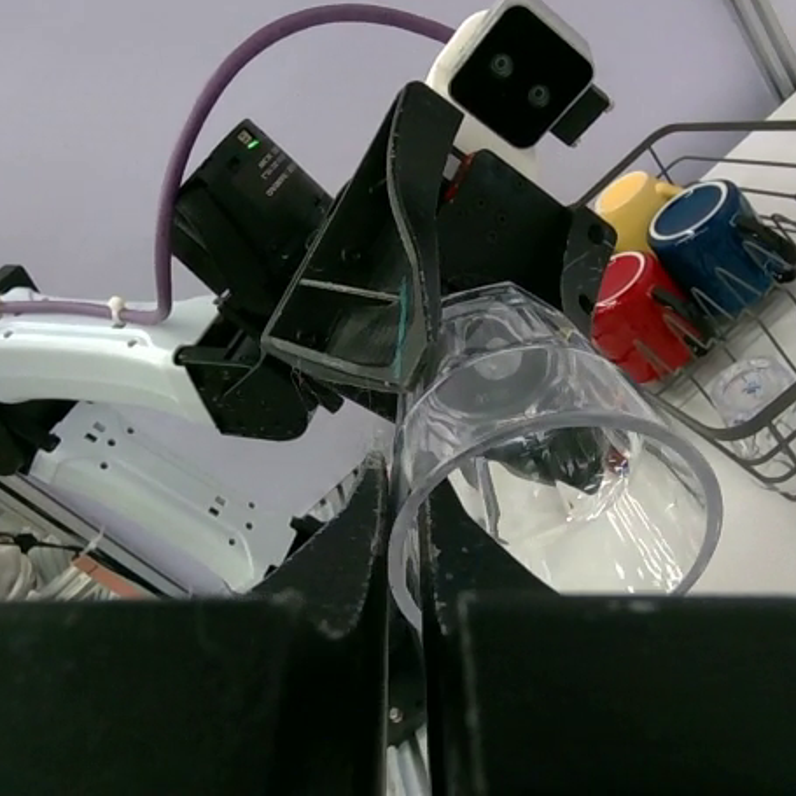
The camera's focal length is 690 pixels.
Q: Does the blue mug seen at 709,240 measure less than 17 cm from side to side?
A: yes
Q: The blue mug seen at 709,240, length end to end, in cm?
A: At its longest, the blue mug seen at 709,240 measures roughly 11.0 cm.
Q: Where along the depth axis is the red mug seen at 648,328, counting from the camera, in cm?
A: The depth of the red mug seen at 648,328 is 56.1 cm.
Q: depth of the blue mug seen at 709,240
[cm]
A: The distance from the camera to the blue mug seen at 709,240 comes out to 54.7 cm.
